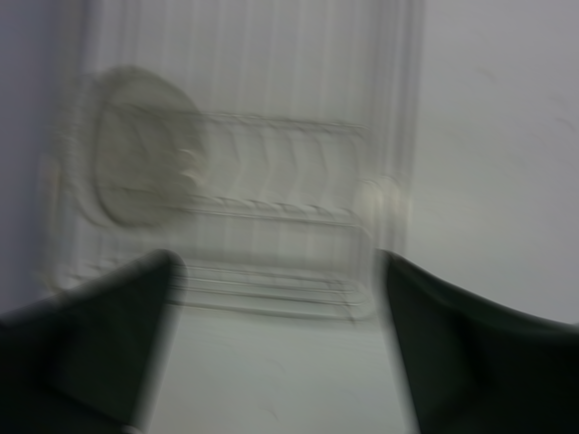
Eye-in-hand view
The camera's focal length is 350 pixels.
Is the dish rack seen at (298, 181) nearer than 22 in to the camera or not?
yes

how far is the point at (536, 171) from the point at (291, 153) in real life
11.1 in

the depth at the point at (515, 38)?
15.8 in

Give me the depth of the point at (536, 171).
15.8 in

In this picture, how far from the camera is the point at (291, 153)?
16.0 in

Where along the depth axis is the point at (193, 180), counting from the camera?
16.1 in

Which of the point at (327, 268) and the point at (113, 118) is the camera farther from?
the point at (327, 268)

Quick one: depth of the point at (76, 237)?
16.3 in

